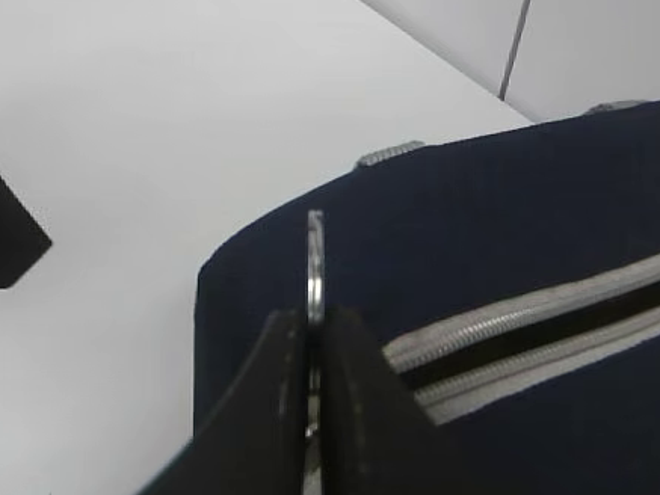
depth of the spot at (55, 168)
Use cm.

54.5 centimeters

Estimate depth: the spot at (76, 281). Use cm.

47.5 centimeters

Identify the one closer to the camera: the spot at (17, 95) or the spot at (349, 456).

the spot at (349, 456)

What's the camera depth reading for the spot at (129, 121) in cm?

58.1 centimeters

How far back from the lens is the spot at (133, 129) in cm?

57.6 centimeters

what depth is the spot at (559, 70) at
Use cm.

55.6 centimeters

